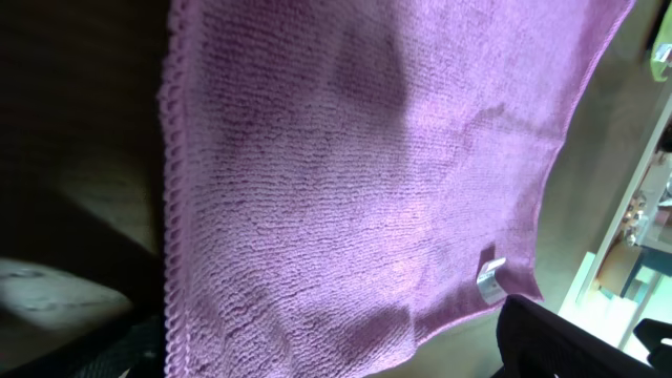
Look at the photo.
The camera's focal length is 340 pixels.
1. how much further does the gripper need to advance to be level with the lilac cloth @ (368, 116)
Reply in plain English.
Measured along the approach axis, the fingertips are short of the lilac cloth @ (368, 116) by 5.4 cm.
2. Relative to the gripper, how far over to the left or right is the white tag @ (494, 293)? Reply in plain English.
To line the gripper up with the white tag @ (494, 293), it needs to move 12.0 cm right.
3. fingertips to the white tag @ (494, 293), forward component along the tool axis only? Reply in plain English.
The remaining forward travel before the fingers are even with the white tag @ (494, 293) is 12.9 cm.
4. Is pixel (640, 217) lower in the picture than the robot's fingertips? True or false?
False.
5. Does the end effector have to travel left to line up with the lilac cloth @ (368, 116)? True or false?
false
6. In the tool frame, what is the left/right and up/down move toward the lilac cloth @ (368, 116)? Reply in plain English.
Aligning the claw with the lilac cloth @ (368, 116) in the gripper's frame takes 1.2 cm right and 4.1 cm up.
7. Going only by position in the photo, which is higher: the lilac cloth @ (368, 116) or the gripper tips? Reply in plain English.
The lilac cloth @ (368, 116) is higher in the photo.
